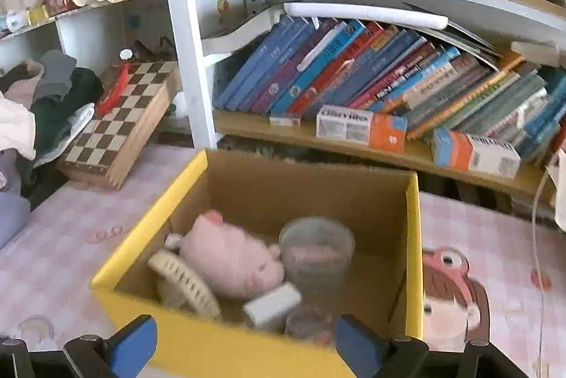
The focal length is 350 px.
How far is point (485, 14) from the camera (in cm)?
42.1
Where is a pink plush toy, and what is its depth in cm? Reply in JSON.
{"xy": [230, 255], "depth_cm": 34.0}
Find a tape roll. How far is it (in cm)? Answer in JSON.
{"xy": [192, 286], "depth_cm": 29.6}
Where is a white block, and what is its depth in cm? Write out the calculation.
Pixel: (273, 305)
Edge pixels: (249, 320), (300, 294)
Span in pixels = √((300 − 249)² + (320 − 294)²) = 57 px
True span ≈ 5.3 cm
Distance from the camera = focal length × true span ÷ span in pixels = 350 × 5.3 ÷ 57 = 32.5 cm
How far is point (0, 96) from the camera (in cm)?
54.6
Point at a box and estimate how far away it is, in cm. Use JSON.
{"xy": [237, 362], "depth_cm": 24.1}
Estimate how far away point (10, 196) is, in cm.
49.1
